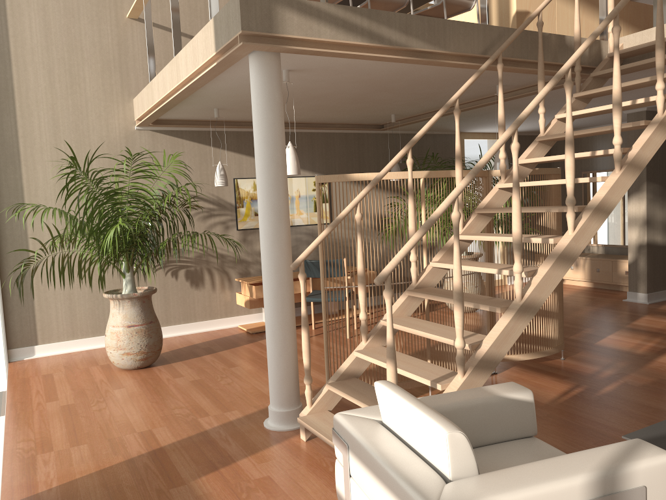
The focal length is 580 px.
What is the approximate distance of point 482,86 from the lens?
5.48 meters

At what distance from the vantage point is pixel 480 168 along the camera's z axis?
114 inches

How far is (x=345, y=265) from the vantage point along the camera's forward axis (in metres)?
6.16

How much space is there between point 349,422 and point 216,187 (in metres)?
5.03

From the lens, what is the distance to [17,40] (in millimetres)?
5829

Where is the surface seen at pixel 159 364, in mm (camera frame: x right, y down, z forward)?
(-1656, 1092, 5489)

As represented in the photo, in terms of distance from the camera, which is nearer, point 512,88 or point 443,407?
point 443,407

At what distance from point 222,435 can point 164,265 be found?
11.0ft

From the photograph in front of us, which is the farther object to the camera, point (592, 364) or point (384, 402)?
point (592, 364)

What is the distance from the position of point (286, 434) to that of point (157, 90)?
341 cm

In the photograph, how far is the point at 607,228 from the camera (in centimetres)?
879

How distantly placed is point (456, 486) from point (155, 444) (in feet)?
7.99

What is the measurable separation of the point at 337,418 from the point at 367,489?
36 cm

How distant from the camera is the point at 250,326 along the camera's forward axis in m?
6.89

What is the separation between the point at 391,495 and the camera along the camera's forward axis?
6.17 feet

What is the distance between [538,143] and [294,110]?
286cm

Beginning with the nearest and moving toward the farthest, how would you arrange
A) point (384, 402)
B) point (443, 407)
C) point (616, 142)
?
point (384, 402), point (443, 407), point (616, 142)

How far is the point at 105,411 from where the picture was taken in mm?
4276

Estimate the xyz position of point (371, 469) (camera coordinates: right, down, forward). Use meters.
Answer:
(0.13, 0.77, 2.04)

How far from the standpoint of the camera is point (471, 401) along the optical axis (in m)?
2.47

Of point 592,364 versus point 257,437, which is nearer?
point 257,437

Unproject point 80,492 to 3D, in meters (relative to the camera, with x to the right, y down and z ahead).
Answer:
(-1.33, 1.28, 3.04)

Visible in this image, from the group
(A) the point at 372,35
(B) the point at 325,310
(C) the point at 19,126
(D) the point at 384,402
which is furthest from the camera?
(C) the point at 19,126
